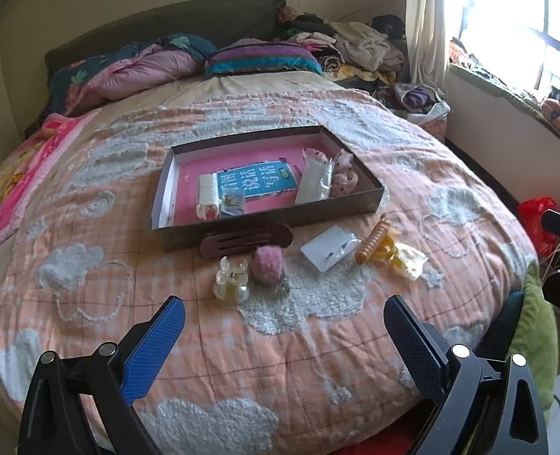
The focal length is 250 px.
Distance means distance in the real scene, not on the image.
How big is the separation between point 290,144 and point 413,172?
0.816ft

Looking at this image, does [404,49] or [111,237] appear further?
[404,49]

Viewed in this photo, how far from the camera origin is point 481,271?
264 mm

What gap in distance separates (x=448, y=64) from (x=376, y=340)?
2.014 metres

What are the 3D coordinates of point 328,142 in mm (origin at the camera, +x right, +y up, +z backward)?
(94, 165, -448)

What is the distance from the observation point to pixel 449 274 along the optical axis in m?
0.261

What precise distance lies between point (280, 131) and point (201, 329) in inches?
14.79

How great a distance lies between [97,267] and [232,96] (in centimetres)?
66.8

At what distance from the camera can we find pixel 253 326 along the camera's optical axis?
0.227 metres

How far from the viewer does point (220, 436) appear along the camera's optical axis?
162 mm

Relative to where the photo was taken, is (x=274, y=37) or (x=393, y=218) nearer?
(x=393, y=218)

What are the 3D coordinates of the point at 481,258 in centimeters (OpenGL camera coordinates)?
(31.1, -4.7, -28.0)

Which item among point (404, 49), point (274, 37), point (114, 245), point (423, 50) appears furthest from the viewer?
point (274, 37)

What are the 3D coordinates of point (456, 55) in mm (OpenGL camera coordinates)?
(1362, 1344, -1156)

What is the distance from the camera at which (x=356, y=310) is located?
238mm

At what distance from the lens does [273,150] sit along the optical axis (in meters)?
0.452

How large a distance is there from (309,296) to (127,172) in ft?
1.369

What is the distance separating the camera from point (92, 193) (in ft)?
1.203

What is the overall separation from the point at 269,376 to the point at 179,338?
0.316 ft

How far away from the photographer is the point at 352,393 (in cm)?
18.8

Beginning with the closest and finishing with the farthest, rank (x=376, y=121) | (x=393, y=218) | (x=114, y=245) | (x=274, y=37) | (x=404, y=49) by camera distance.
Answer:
(x=114, y=245), (x=393, y=218), (x=376, y=121), (x=404, y=49), (x=274, y=37)

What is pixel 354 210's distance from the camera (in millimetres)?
319
